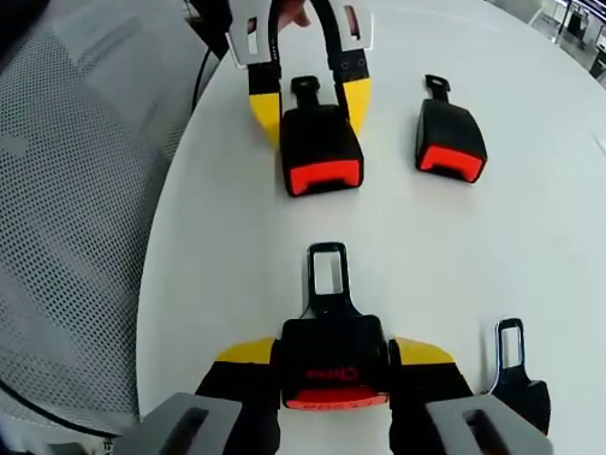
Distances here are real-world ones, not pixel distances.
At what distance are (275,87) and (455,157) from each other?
0.448 ft

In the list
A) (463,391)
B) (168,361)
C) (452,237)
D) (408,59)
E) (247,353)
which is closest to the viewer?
(463,391)

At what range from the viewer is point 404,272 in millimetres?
142

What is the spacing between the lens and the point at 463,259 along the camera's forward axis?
0.141 meters

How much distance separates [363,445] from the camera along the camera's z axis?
0.095 metres

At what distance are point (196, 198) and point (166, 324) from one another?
0.096 m

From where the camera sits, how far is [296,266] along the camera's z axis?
0.151 m

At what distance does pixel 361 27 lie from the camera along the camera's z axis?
13.4 centimetres

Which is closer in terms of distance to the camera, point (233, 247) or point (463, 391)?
point (463, 391)

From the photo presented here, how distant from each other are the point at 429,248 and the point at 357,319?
0.071m

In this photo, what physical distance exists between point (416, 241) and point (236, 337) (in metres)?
0.125

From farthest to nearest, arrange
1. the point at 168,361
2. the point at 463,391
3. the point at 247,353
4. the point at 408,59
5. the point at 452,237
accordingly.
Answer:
1. the point at 408,59
2. the point at 452,237
3. the point at 168,361
4. the point at 247,353
5. the point at 463,391

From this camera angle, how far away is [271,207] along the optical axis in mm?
174

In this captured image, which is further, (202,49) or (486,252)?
(202,49)

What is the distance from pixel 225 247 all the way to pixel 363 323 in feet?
0.326

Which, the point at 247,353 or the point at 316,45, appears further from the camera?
the point at 316,45

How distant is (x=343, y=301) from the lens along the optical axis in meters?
0.132

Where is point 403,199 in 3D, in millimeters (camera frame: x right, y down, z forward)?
(70, -20, 167)

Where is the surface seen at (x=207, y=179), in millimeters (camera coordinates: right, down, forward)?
(-77, -38, 193)

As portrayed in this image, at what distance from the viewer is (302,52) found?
304mm

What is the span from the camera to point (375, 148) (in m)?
0.193

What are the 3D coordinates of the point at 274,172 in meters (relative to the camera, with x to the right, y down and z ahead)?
(-0.022, -0.041, 0.189)
